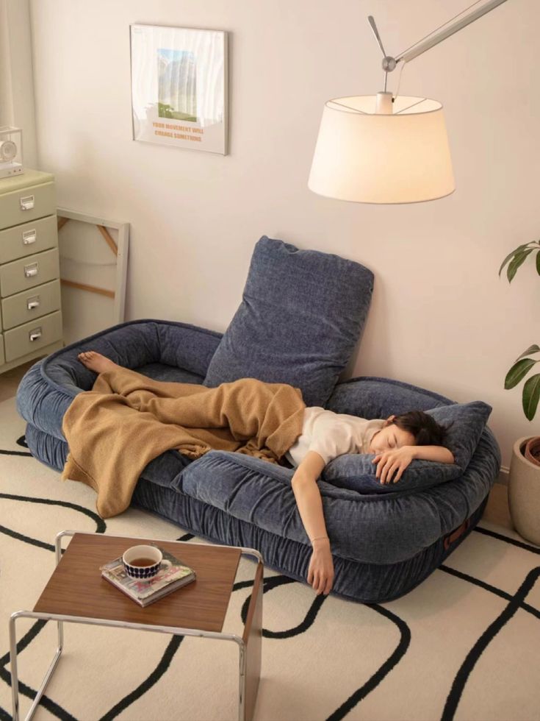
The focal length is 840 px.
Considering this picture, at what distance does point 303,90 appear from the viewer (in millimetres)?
3178

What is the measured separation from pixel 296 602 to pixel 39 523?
3.08ft

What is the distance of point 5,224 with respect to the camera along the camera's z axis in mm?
3549

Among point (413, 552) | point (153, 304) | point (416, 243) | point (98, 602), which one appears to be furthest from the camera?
point (153, 304)

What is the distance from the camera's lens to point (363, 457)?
8.65ft

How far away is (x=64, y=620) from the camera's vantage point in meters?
1.87

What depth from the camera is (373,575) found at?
2516 mm

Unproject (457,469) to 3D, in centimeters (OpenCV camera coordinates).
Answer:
(59, 34, 266)

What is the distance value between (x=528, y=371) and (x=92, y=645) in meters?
1.66

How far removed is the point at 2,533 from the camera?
2.80 meters

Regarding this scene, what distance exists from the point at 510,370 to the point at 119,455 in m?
1.33

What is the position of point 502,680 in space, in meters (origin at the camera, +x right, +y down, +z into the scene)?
(0.64, 0.88, 2.30)

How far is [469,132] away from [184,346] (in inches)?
58.6

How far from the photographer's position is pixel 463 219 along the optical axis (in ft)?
9.89

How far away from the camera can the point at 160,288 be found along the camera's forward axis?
152 inches

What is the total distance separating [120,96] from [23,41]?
0.57 meters

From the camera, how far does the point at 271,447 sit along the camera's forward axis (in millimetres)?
2924

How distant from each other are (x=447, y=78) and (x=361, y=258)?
737mm

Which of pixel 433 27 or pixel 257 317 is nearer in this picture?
pixel 433 27

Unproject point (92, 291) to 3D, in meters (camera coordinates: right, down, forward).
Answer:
(-0.87, -0.33, 4.09)

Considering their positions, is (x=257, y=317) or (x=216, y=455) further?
(x=257, y=317)

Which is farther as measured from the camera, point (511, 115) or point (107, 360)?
point (107, 360)

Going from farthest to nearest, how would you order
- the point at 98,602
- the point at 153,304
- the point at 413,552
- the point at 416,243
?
the point at 153,304 → the point at 416,243 → the point at 413,552 → the point at 98,602
